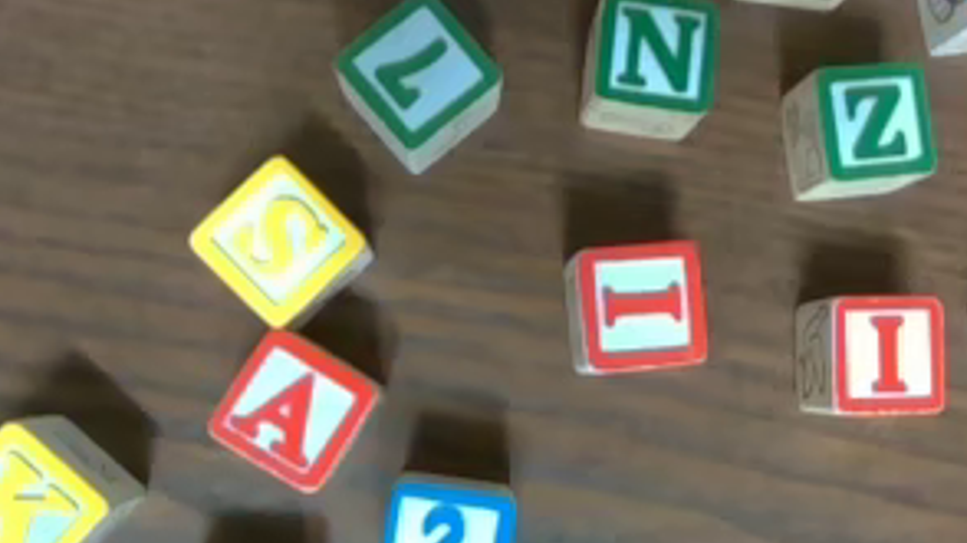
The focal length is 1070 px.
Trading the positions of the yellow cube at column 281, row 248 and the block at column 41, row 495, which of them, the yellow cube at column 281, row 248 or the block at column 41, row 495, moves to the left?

the yellow cube

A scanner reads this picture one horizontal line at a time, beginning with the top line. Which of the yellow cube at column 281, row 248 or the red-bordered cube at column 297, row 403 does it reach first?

the yellow cube

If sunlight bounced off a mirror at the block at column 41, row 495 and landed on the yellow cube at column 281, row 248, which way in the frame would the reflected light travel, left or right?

right

